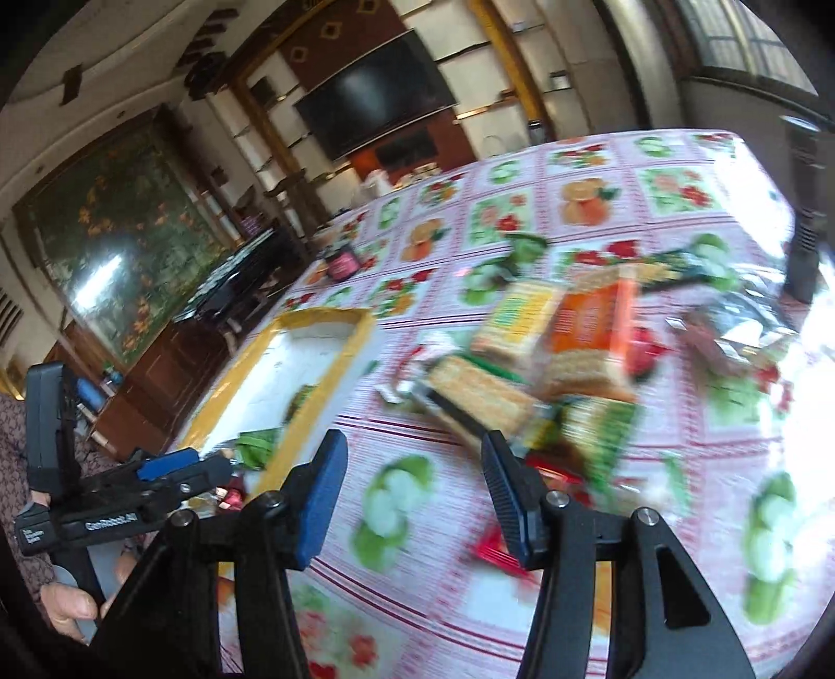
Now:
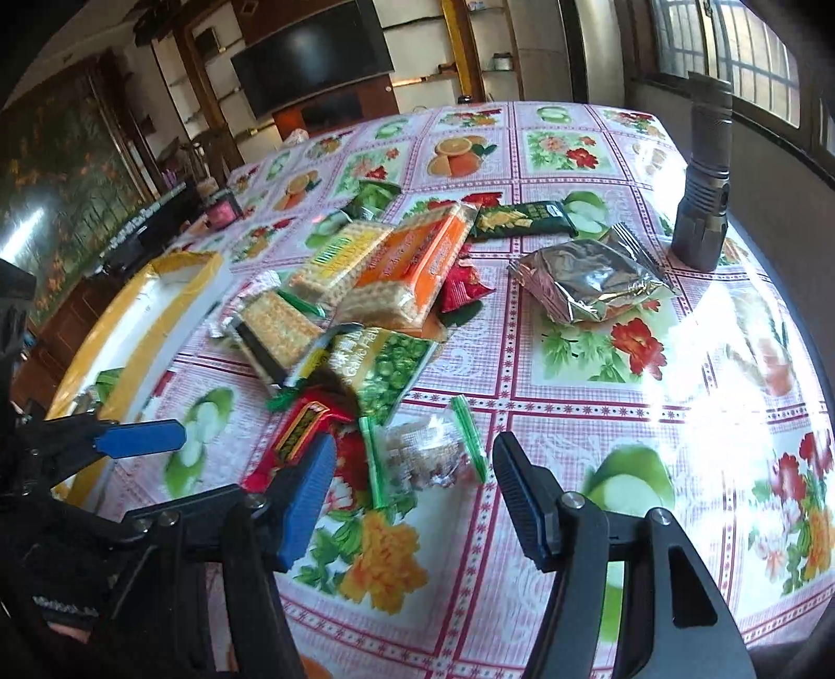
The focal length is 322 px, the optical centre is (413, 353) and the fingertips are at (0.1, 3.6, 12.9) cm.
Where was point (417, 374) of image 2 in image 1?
[625, 434]
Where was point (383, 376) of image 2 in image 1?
[607, 441]
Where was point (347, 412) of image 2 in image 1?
[576, 475]
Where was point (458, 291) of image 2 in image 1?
[643, 353]
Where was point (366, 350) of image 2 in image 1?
[597, 420]
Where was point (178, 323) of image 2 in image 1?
[338, 386]
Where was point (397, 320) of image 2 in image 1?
[607, 387]
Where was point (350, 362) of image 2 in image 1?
[588, 433]
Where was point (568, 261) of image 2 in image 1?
[728, 319]
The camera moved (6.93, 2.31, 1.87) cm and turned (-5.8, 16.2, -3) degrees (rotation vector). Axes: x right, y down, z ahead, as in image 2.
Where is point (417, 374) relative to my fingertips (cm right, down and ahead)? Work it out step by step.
In image 1: (625, 434)
Lens distortion: too large to triangulate
Depth: about 14.9 cm
Right of the camera = (x - centre x) * depth / focal length = (417 - 413) * 14.9 / 322 = 0.2 cm
Down from the camera = (y - centre y) * depth / focal length = (374 - 353) * 14.9 / 322 = 1.0 cm
From the fingertips = (right, down, depth) - fingertips = (0.2, 1.0, 14.9) - (0.1, 3.6, 12.9) = (0.1, -2.6, 2.0) cm
Between the fingers? no
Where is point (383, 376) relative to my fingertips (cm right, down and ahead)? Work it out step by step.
In image 1: (607, 441)
Lens distortion: too large to triangulate
Depth: about 14.8 cm
Right of the camera = (x - centre x) * depth / focal length = (383 - 413) * 14.8 / 322 = -1.4 cm
Down from the camera = (y - centre y) * depth / focal length = (376 - 353) * 14.8 / 322 = 1.1 cm
From the fingertips = (right, down, depth) - fingertips = (-1.4, 1.1, 14.8) - (0.1, 3.6, 12.9) = (-1.5, -2.5, 1.9) cm
Between the fingers? no
